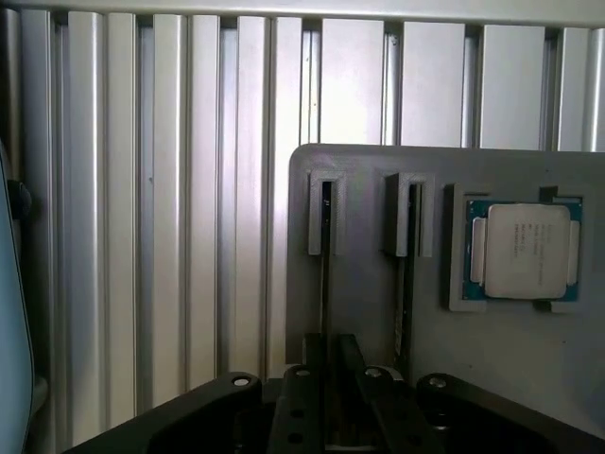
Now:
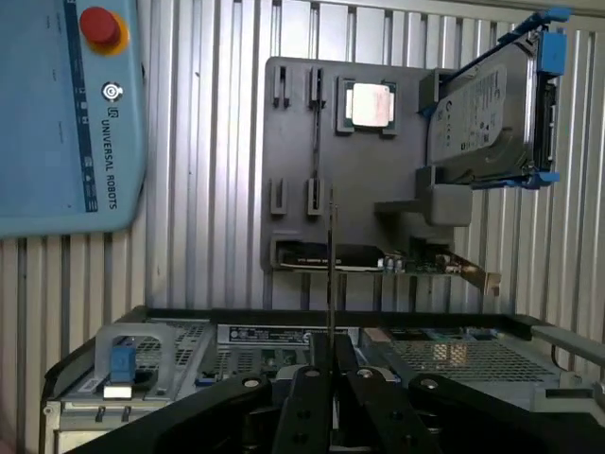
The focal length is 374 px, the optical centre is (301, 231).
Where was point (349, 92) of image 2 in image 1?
[477, 224]
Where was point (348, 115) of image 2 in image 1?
[475, 276]
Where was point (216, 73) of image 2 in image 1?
[184, 182]
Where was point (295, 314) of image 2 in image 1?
out of view
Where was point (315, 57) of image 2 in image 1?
[393, 136]
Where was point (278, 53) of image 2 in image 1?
[316, 134]
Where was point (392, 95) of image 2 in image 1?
[575, 224]
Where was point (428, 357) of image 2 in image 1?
out of view
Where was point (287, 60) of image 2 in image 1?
[337, 150]
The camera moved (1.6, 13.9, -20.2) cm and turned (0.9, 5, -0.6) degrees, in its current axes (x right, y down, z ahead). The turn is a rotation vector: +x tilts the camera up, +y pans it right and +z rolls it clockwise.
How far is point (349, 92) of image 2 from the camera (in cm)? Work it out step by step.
In image 1: (477, 224)
Lens distortion: small
Without the rotation = (477, 224) rotated by (-0.9, -5, 0.6) degrees = (439, 232)
Disparity in y = 232 − 92 = 140 px
Pixels from centre = 232 − 231 = 1 px
Depth = (focal length × move down − pixels from centre × move ahead) / disparity = (374 × 13.9 − 1 × (-20.2)) / 140 = (5198.6 − (-20.2)) / 140 = 5218.8 / 140 = 37.3 cm
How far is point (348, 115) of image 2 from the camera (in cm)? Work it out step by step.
In image 1: (475, 276)
Lens distortion: small
Without the rotation = (475, 276) rotated by (-0.9, -5, 0.6) degrees = (437, 282)
Disparity in y = 282 − 115 = 167 px
Pixels from centre = 282 − 231 = 51 px
Depth = (focal length × move down − pixels from centre × move ahead) / disparity = (374 × 13.9 − 51 × (-20.2)) / 167 = (5198.6 − (-1030.2)) / 167 = 6228.8 / 167 = 37.3 cm
